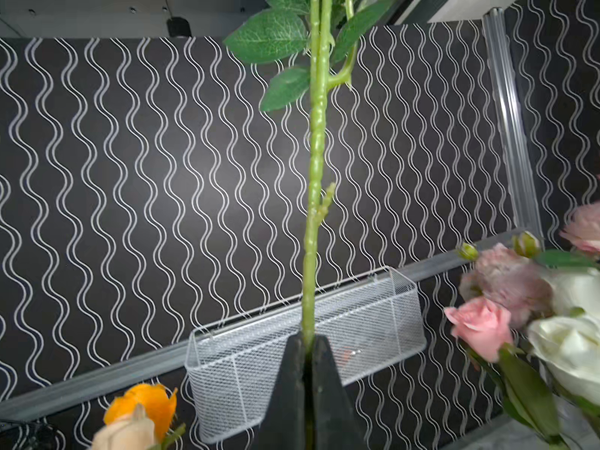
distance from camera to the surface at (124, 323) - 19 inches
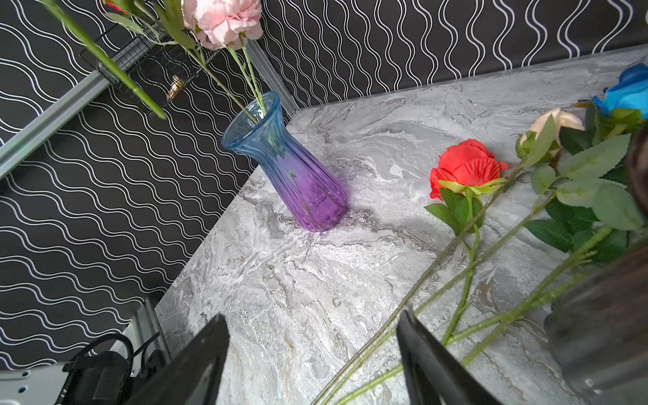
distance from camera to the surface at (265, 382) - 13 inches
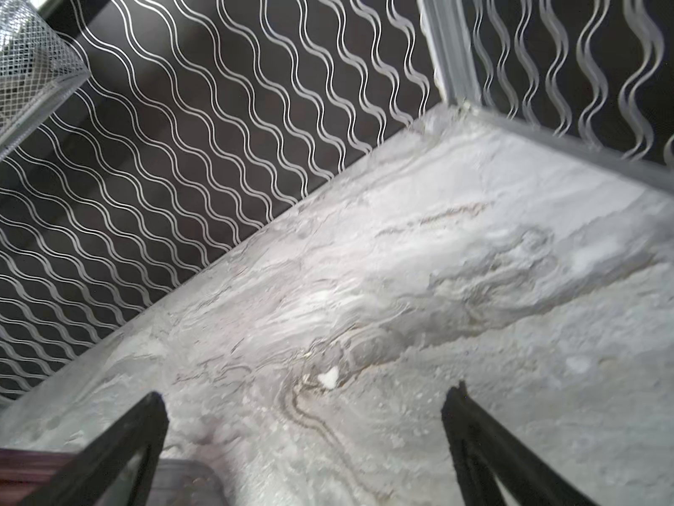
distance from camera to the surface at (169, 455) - 12 inches
